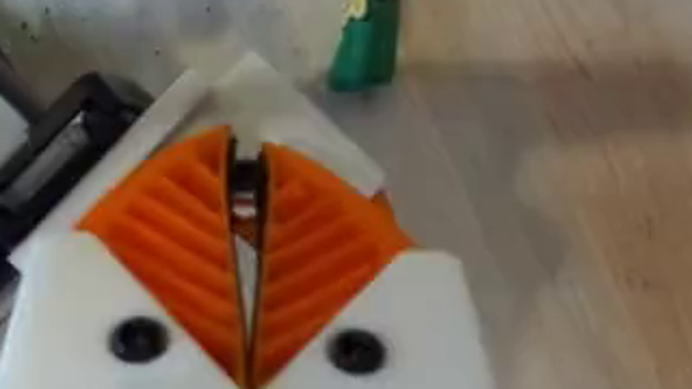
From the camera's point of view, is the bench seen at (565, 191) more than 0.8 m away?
No.
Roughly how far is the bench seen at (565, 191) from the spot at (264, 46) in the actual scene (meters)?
0.156
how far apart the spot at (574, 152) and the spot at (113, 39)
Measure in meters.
0.228
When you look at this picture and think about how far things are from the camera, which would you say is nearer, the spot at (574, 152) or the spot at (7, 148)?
spot at (7, 148)
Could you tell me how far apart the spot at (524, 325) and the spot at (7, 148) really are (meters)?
0.268
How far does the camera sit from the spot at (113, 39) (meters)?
0.387
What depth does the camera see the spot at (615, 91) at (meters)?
0.376
